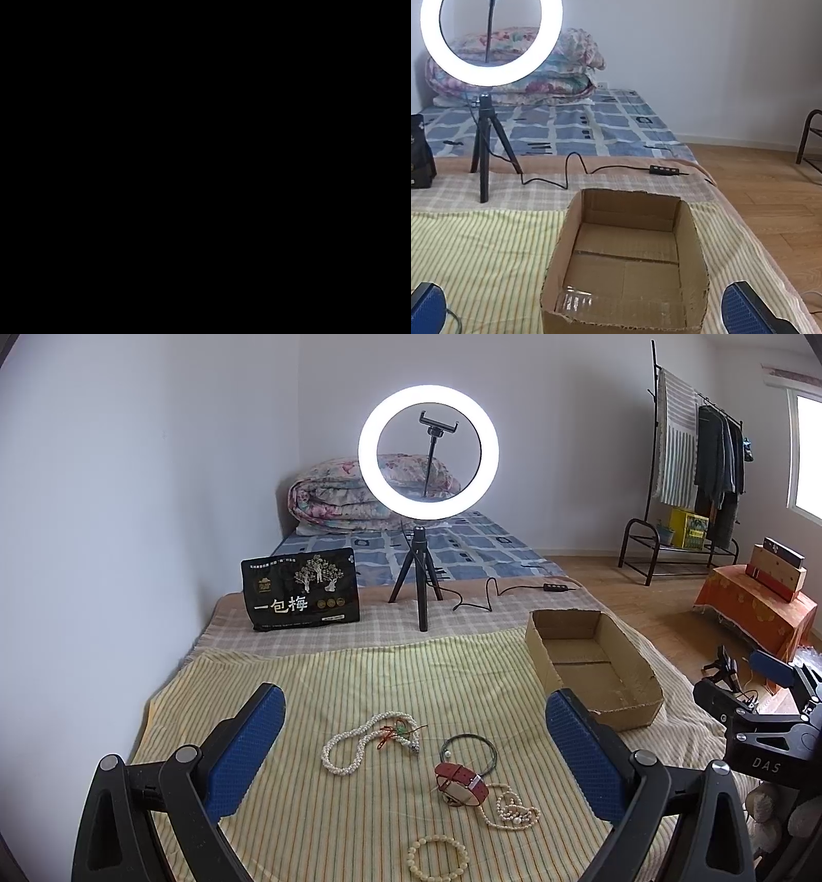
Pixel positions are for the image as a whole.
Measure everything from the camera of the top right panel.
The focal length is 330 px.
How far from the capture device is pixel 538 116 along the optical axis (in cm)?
118.4

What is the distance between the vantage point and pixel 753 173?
1.69 m

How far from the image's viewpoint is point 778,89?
194.7 centimetres

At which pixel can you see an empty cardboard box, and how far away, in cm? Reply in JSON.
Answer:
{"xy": [626, 272], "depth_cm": 43.0}

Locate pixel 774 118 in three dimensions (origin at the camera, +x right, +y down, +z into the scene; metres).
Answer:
(1.062, -0.336, 2.022)

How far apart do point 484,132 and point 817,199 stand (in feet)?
5.18

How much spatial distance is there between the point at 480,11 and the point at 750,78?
162.9cm

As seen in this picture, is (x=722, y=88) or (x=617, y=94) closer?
(x=617, y=94)

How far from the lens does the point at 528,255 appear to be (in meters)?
0.45

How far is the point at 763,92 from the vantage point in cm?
194.7

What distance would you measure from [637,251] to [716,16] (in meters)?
1.71

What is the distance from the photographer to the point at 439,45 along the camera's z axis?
510 mm

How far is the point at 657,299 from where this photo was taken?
1.271 feet

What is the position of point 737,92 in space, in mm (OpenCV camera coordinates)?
(760, -469, 1936)

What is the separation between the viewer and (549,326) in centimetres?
29.1

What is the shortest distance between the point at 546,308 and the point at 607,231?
21.2 cm

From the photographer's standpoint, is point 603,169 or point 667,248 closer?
point 667,248

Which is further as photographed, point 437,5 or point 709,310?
point 437,5
